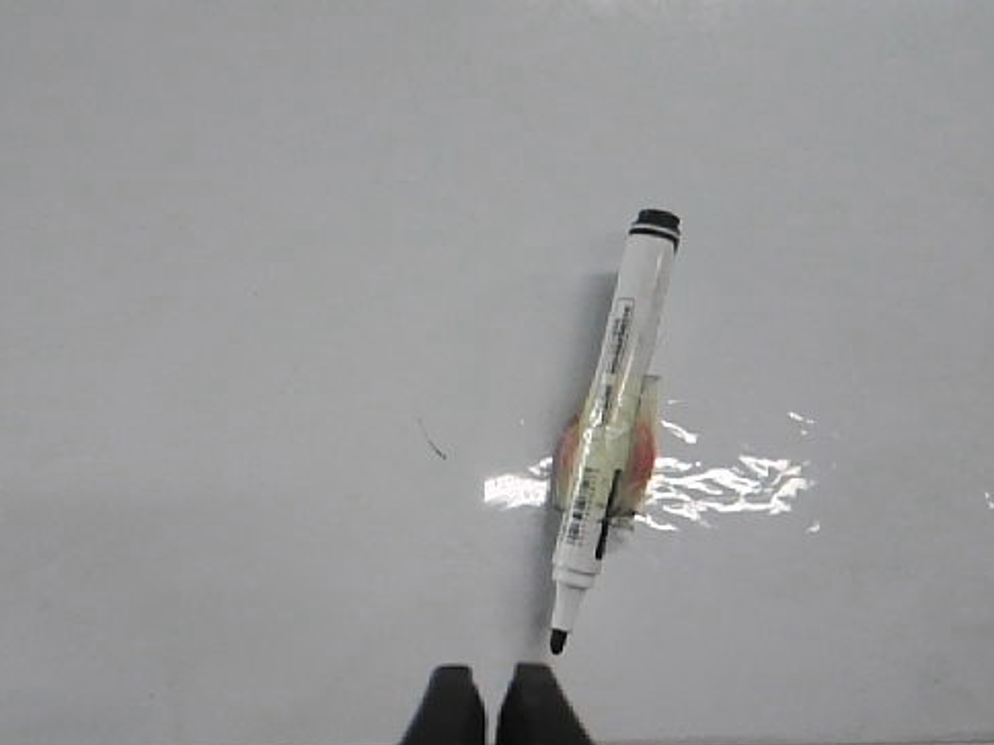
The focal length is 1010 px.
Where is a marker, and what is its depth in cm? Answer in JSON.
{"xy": [606, 425], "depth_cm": 30.4}
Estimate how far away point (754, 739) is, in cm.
32.0
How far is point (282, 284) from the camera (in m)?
0.316
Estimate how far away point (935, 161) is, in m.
0.338
